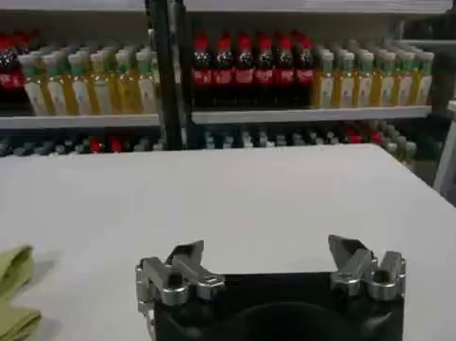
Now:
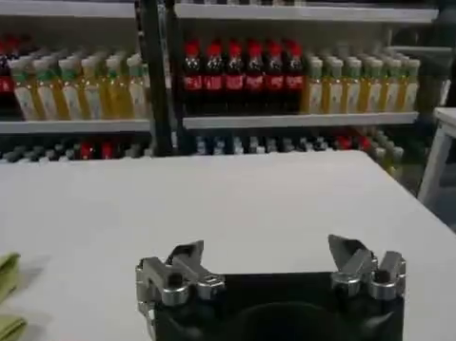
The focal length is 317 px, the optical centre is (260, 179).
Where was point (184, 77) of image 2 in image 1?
[193, 71]
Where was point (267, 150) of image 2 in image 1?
[276, 145]
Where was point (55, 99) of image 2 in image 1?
[65, 94]
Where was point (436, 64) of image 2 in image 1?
[450, 57]
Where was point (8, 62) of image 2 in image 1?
[18, 57]
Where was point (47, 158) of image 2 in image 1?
[57, 153]
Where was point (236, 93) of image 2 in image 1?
[246, 87]
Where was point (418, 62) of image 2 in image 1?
[432, 55]
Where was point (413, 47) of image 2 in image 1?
[426, 40]
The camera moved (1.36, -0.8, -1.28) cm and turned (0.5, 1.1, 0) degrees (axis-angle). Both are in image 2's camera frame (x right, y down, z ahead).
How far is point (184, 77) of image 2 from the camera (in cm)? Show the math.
Same point in image 1: (193, 71)
Lens distortion: small
With the camera's turn undone = (193, 71) rotated by (-0.5, -1.1, 0) degrees = (187, 74)
Parallax in x = 187 - 184 = 3 px, too small to triangulate
Estimated depth ≈ 107.5 cm
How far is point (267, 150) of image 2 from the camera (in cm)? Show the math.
Same point in image 1: (276, 145)
Lens distortion: small
With the camera's turn undone = (276, 145) rotated by (-0.5, -1.1, 0) degrees = (270, 148)
Parallax in x = 270 - 267 = 3 px, too small to triangulate
Estimated depth ≈ 126.1 cm
